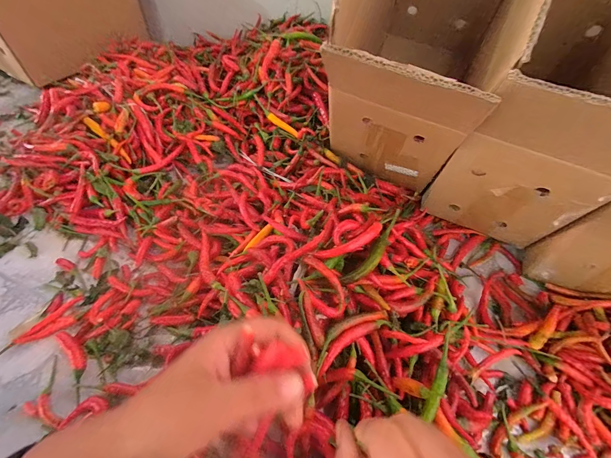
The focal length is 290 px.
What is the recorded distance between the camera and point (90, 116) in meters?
0.422

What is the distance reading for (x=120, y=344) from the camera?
0.963ft

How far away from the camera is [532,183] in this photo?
0.300 metres

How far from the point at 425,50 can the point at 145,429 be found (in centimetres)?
60.2

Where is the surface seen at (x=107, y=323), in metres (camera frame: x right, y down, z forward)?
(-0.202, 0.097, 0.301)

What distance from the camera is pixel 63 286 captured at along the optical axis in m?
0.333

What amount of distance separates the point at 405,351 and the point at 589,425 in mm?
190

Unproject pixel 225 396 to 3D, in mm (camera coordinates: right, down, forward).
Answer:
(-46, 97, 170)

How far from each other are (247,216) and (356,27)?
376mm

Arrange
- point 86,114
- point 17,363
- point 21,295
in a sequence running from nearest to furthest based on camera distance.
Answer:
point 17,363 < point 21,295 < point 86,114

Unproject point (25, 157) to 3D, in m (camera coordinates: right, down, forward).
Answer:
(-0.375, -0.095, 0.393)

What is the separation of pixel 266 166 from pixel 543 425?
0.437 m

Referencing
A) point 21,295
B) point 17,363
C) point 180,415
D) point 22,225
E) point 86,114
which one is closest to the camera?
point 180,415

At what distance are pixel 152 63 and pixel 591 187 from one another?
24.87 inches

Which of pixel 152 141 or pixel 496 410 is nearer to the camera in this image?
pixel 496 410

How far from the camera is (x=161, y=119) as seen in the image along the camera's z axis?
1.472ft

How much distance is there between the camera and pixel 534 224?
35.2cm

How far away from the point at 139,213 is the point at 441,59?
1.728 ft

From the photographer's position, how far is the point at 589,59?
1.278 ft

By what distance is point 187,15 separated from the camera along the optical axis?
65.3cm

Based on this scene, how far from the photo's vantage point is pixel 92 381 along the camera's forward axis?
27.7 centimetres

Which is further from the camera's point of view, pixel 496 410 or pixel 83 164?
pixel 83 164

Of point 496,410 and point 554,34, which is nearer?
point 496,410
